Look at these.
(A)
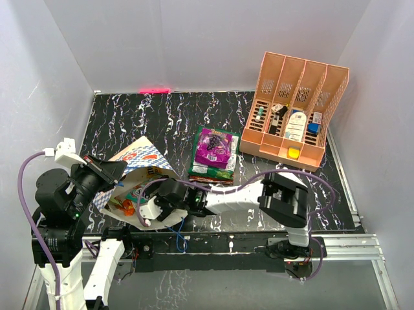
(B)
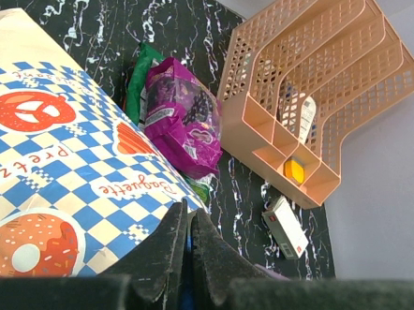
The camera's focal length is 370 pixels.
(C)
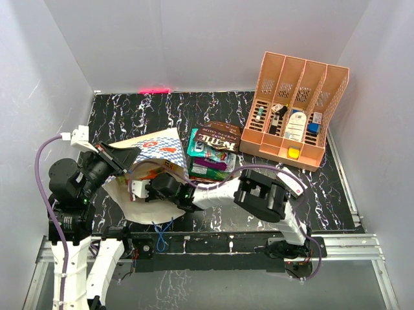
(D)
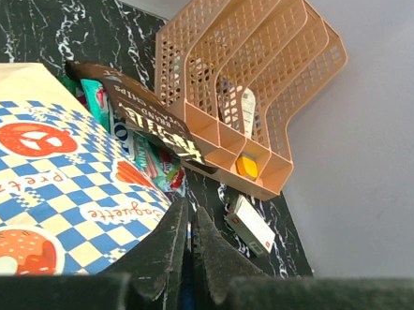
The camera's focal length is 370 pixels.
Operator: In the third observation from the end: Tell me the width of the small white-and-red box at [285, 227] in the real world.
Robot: 2.5 in
